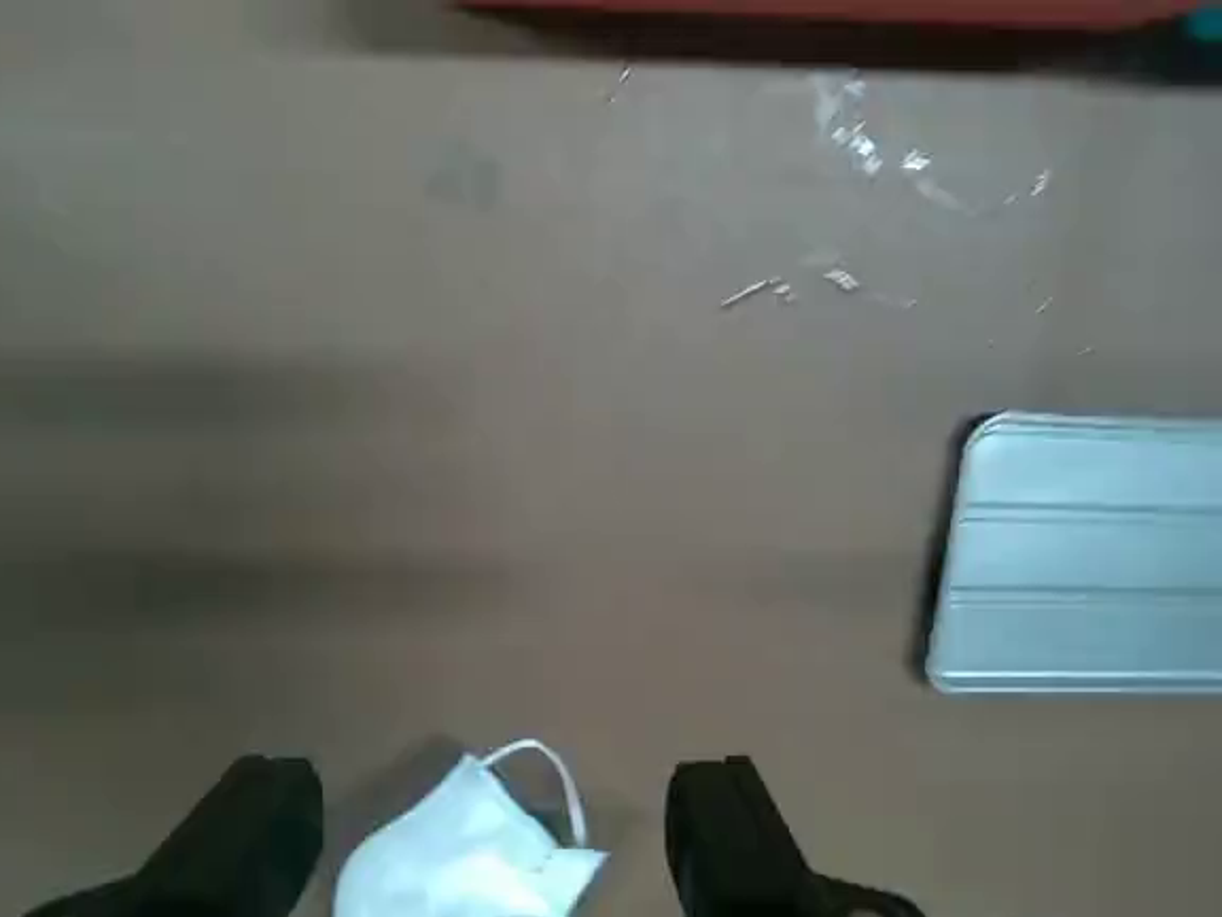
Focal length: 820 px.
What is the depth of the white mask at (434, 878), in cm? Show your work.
Actual span ~ 12.7 cm
Edges: (340, 878), (592, 878)
Span in the image = 592 - 340 = 252 px
Distance = focal length * actual span / span in the image = 820 * 12.7 / 252 = 41.3 cm
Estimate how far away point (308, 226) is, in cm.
35.1
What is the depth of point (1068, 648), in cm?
43.3
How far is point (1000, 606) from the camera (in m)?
0.423
